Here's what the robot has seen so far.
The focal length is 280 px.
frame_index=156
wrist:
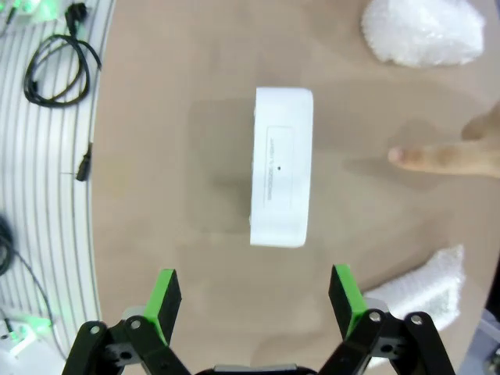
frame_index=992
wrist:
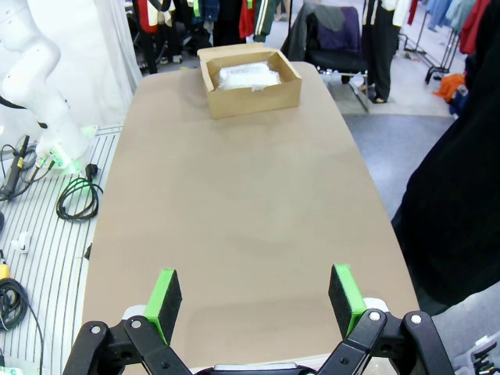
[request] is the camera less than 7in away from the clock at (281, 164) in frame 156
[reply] no
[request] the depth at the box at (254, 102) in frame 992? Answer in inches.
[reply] 27.9in
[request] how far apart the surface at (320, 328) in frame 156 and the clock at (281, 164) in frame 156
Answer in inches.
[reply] 8.8in
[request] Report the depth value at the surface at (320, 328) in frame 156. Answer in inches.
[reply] 12.6in
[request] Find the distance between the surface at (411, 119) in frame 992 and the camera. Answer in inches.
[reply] 85.2in
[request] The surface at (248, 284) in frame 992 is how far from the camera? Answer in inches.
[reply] 18.0in
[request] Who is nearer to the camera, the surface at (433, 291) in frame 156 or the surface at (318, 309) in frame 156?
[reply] the surface at (433, 291) in frame 156
